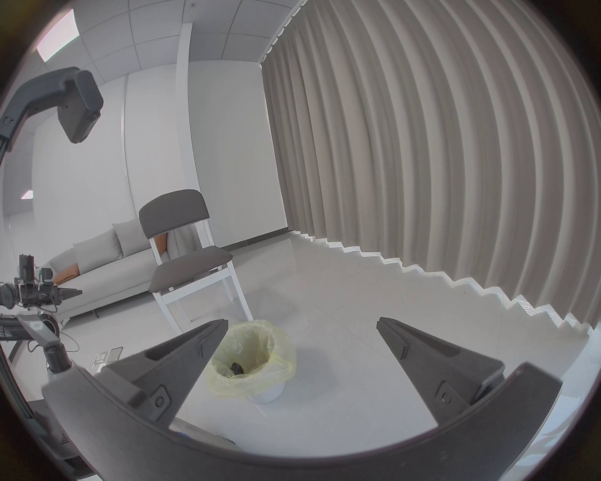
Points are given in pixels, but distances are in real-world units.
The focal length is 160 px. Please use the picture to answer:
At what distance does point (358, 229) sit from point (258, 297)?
1011 millimetres

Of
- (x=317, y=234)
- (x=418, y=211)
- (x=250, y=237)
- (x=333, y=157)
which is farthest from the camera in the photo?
(x=250, y=237)

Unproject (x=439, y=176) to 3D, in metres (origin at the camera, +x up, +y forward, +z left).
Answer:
(0.358, 0.695, -0.780)

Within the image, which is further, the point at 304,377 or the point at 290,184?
the point at 290,184

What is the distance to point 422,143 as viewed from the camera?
27.90 inches

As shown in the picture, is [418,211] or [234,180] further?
[234,180]

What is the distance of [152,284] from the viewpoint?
1.659ft

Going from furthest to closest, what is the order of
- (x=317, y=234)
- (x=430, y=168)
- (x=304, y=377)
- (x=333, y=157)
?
(x=317, y=234)
(x=333, y=157)
(x=430, y=168)
(x=304, y=377)

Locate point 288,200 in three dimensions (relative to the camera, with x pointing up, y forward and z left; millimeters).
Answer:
(594, 2366, 183)

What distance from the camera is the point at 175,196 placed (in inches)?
30.12

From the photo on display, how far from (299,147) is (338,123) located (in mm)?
640

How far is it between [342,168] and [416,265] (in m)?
0.987

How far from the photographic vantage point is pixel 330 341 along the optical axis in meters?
0.666

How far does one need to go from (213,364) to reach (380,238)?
130.9cm

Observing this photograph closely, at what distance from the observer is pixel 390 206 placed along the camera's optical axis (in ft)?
3.489

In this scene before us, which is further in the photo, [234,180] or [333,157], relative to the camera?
[234,180]

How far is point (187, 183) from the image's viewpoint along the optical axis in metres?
1.186

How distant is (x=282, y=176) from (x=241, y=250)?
120.0 centimetres

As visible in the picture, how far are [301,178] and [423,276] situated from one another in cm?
157.7

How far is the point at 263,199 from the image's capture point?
2283 mm

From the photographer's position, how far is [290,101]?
5.060ft

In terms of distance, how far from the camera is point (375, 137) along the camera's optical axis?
946 millimetres

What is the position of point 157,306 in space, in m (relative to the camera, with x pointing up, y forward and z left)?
(-0.571, 1.064, 1.245)
